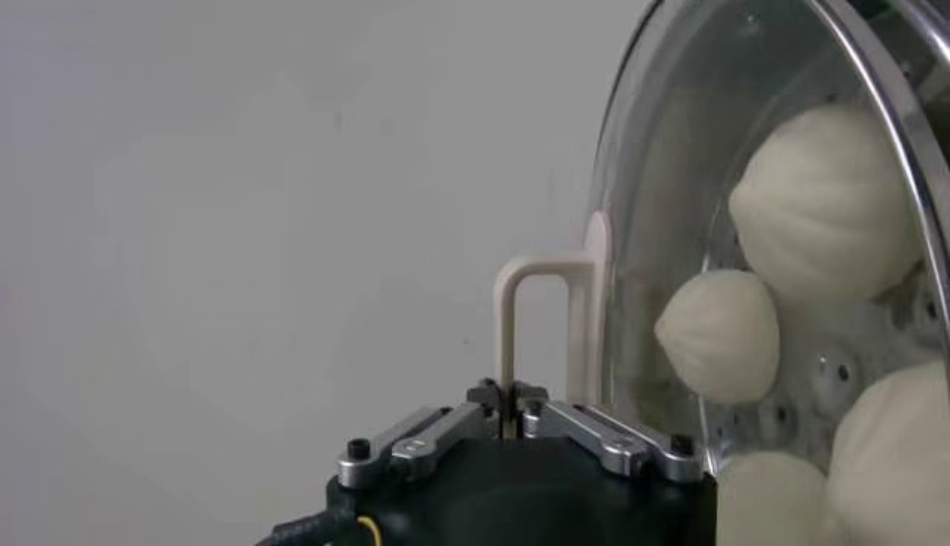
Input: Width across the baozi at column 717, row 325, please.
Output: It measures about 2.3in.
